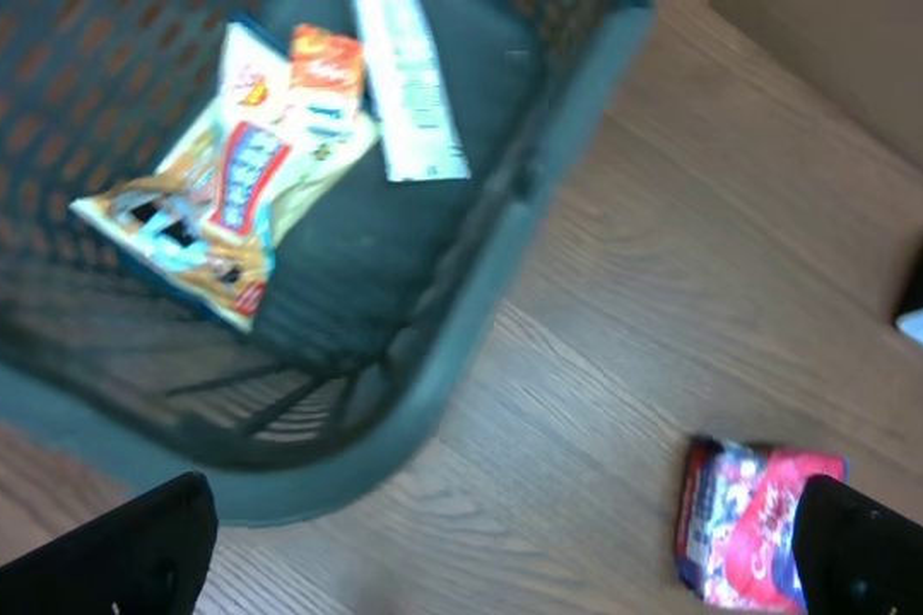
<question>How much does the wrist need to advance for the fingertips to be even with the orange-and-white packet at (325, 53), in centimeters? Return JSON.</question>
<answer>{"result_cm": 38.2}</answer>
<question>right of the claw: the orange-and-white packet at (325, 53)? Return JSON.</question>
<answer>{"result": false}</answer>
